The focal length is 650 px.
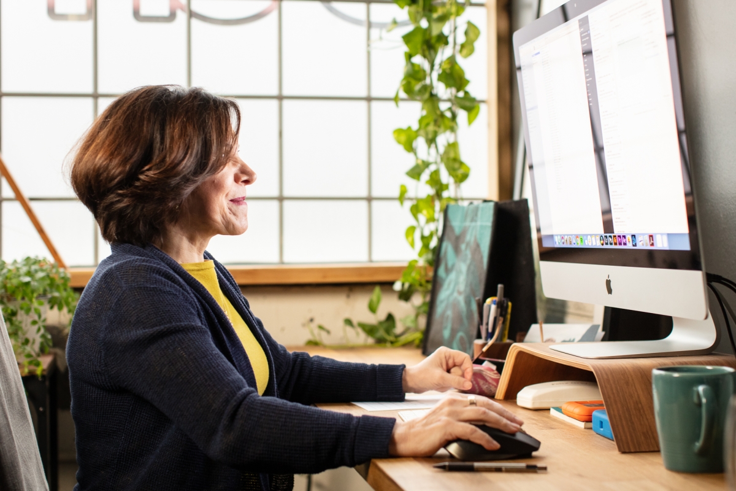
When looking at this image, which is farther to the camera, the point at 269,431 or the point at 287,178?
the point at 287,178

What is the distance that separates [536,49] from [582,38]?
0.61 feet

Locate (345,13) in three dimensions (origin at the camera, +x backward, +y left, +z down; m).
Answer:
(-2.53, 0.09, -0.90)

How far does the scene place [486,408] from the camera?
1004mm

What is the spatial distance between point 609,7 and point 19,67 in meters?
2.11

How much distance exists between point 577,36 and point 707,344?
60cm

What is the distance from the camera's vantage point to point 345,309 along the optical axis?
2.40 m

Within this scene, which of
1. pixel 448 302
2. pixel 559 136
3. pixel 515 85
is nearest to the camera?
pixel 559 136

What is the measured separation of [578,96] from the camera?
123cm

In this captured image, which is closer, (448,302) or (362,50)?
(448,302)

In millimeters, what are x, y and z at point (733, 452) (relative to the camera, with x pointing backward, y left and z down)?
(-520, -292, 165)

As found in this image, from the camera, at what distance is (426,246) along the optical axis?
7.49 feet

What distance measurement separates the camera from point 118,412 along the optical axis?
3.40 ft

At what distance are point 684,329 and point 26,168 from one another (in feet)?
7.30

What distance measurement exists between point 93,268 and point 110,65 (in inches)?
29.5

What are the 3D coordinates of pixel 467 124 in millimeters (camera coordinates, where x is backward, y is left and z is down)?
(-2559, -389, -473)

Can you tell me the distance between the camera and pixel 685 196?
980 millimetres

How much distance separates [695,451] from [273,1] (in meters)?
2.18

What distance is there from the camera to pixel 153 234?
1191mm

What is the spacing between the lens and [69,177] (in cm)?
125

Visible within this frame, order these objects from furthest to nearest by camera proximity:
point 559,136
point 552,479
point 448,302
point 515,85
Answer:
1. point 515,85
2. point 448,302
3. point 559,136
4. point 552,479

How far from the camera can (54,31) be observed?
2.38m

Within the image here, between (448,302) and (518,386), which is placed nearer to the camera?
(518,386)
